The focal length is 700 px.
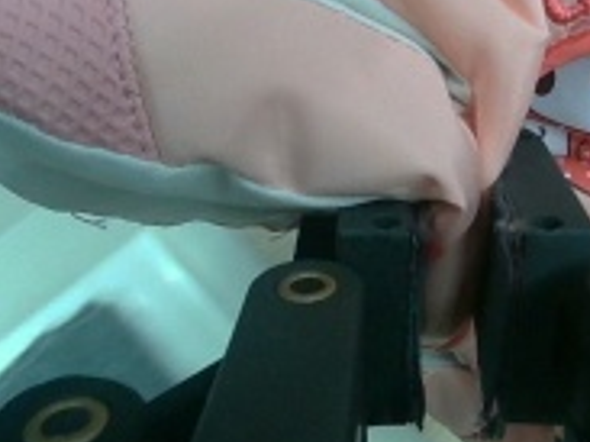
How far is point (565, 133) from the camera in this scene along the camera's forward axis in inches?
3.76

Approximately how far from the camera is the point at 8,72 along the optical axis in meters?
0.066

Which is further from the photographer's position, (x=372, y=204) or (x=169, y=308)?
(x=169, y=308)

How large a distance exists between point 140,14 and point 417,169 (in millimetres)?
33

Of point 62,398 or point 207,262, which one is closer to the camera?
point 62,398

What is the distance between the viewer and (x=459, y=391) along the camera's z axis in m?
0.099

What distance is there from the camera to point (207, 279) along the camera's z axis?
36.9cm

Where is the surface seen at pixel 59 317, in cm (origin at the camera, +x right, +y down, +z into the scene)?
(-11.3, 4.6, 36.0)

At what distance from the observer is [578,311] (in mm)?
70

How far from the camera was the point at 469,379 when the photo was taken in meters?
0.097

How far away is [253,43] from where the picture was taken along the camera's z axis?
7.0 centimetres

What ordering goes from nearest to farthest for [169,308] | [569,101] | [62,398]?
1. [62,398]
2. [569,101]
3. [169,308]

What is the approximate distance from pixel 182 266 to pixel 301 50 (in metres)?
0.307

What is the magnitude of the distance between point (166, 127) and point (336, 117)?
0.018m

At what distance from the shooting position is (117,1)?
0.220 feet

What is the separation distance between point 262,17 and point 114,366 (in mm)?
307

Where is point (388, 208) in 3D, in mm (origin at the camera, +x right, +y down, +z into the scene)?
(11, -2, 80)

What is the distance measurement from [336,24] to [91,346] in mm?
310

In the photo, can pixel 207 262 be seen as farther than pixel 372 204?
Yes

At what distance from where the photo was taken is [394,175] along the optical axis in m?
0.078

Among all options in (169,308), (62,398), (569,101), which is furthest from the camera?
(169,308)

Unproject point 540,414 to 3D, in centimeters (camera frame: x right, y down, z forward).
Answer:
(2.7, 2.2, 7.8)

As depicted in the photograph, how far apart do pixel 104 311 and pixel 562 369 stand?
0.314 m
